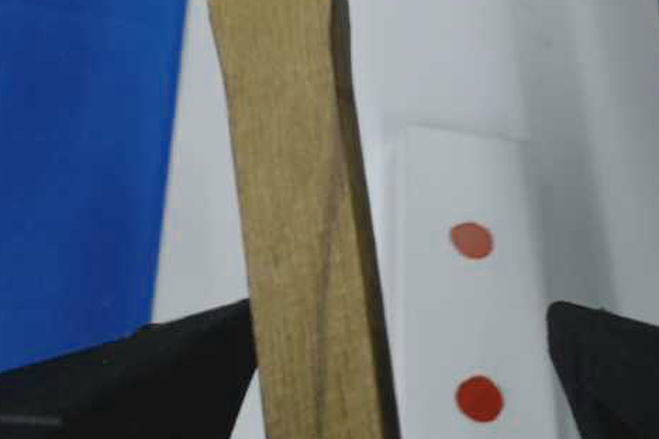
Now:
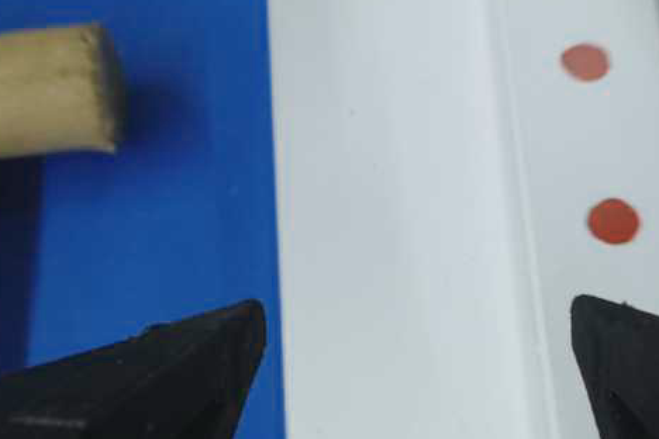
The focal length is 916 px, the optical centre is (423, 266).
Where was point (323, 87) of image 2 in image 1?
[214, 214]
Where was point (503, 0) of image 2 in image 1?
[403, 166]
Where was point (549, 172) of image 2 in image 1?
[426, 341]
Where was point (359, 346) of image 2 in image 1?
out of view
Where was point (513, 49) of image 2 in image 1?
[407, 216]
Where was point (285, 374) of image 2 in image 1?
out of view
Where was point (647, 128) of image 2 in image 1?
[519, 314]
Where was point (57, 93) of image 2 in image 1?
out of view
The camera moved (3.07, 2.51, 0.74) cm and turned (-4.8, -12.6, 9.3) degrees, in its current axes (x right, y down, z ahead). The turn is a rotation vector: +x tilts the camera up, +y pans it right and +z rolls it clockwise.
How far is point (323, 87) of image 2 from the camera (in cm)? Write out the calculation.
Match in image 1: (214, 214)
Lens distortion: small
With the camera's turn undone = (214, 214) rotated by (4.8, 12.6, -9.3) degrees = (406, 157)
Shift in x = 406 − 323 = 83 px
Pixels from centre = 406 − 423 = -17 px
Depth = (focal length × move right − pixels from centre × move ahead) ÷ shift = (916 × 3.07 − (-17) × 0.74) ÷ 83 = (2812.12 − (-12.58)) ÷ 83 = 2824.7 ÷ 83 = 34.0 cm
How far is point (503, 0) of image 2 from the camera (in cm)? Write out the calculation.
Match in image 1: (403, 166)
Lens distortion: small
With the camera's turn undone = (403, 166) rotated by (4.8, 12.6, -9.3) degrees = (584, 73)
Shift in x = 584 − 503 = 81 px
Pixels from centre = 584 − 423 = 161 px
Depth = (focal length × move right − pixels from centre × move ahead) ÷ shift = (916 × 3.07 − 161 × 0.74) ÷ 81 = (2812.12 − 119.14) ÷ 81 = 2692.98 ÷ 81 = 33.2 cm
